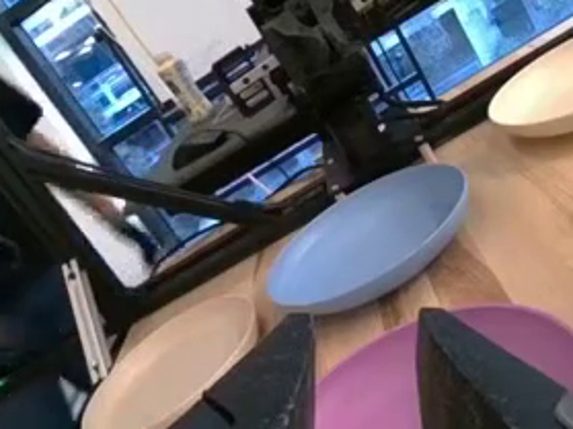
Operator: Please report the distance between the lens and pixel <29, 56>.
Robot: 347.6 centimeters
Operator: So how far away from us is pixel <40, 325> in this picture?
Robot: 91.0 centimeters
Operator: Which is farther out, pixel <302, 105> or pixel <239, 150>?
Robot: pixel <239, 150>
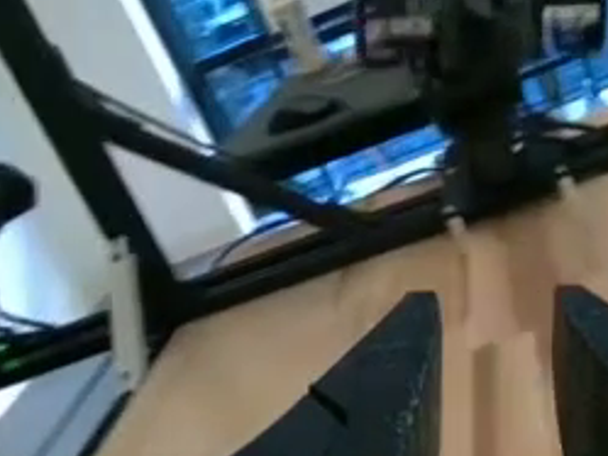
Operator: Please report the distance between the lens and pixel <125, 415>.
Robot: 70.7 centimeters
Operator: So how far away from us is pixel <54, 201> in this picture?
Robot: 349.7 centimeters
Operator: Which is farther out, pixel <150, 25> or pixel <538, 349>?
Robot: pixel <150, 25>
